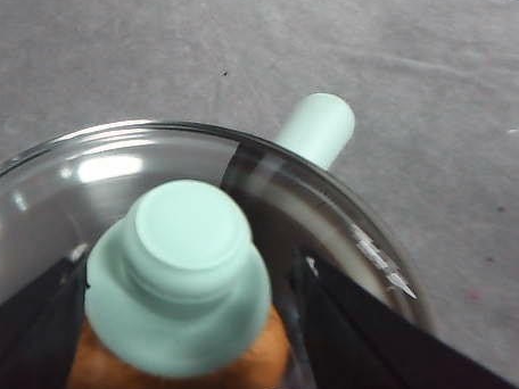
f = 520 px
side offset the green knob located at 176,266 - Left by 4 mm.
